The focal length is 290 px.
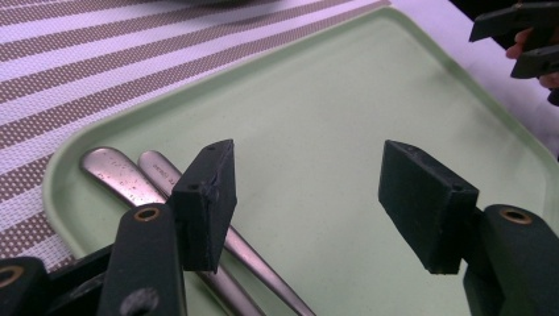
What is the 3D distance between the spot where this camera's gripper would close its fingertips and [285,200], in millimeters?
58

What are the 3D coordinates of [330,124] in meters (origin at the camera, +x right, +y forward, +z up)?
(0.037, 0.209, 0.025)

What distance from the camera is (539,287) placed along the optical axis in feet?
0.15

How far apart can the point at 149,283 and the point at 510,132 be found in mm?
390

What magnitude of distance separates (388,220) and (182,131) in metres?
0.14

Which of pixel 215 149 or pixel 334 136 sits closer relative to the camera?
pixel 215 149

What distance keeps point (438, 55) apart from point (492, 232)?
1.074ft

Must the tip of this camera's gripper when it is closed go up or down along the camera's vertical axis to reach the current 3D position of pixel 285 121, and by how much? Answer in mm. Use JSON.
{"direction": "up", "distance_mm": 26}

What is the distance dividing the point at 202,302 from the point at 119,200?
0.192ft

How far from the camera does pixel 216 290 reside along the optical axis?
0.12 metres

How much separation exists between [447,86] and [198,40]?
0.27 m

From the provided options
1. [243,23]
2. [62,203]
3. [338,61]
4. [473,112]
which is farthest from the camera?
[473,112]

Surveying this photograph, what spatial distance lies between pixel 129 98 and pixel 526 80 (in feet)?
1.71

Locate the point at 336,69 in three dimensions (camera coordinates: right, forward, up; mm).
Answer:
(49, 245, 76)

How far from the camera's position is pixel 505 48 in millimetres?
453

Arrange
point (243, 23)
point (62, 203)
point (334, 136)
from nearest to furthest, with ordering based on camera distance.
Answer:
point (62, 203), point (334, 136), point (243, 23)

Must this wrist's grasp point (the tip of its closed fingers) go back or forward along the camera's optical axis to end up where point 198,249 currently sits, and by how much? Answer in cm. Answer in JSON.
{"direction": "back", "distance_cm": 3.7}

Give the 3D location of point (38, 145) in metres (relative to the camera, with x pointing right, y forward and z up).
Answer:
(-0.110, 0.130, 0.006)

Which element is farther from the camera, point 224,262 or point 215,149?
point 224,262

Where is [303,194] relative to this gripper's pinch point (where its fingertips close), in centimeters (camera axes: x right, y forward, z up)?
(0.5, 6.0, -2.0)

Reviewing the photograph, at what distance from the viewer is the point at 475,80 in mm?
319

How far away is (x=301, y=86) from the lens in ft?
0.71

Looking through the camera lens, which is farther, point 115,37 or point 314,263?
point 115,37

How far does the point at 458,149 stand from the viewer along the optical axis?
26.1cm

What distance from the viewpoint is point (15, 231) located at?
0.11 meters

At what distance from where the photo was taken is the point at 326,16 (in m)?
0.29

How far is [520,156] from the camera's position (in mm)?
301
